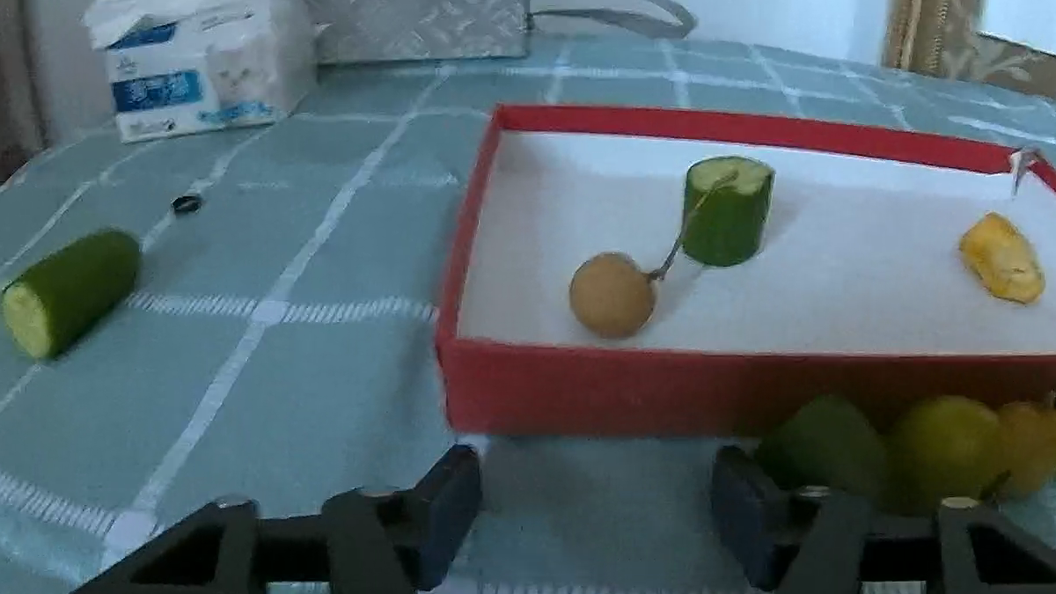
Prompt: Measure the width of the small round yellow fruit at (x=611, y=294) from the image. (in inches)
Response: about 1.1 inches

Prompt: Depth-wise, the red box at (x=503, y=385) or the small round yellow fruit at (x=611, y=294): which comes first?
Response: the red box

